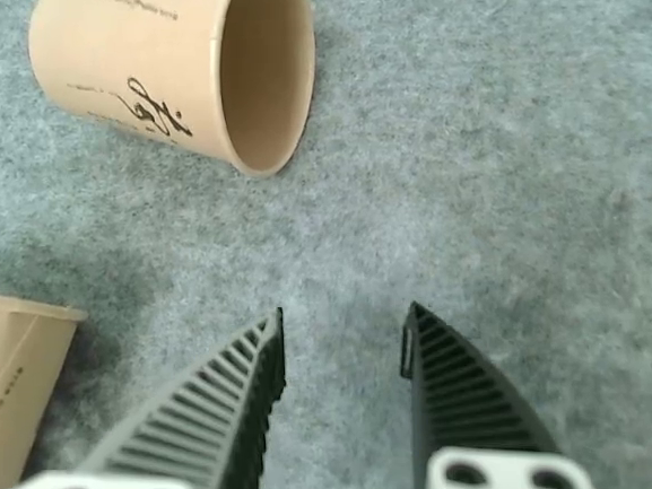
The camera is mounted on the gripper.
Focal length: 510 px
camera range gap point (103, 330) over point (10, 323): 51 mm.
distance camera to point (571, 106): 201 mm.
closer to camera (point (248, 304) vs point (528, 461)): Point (528, 461).
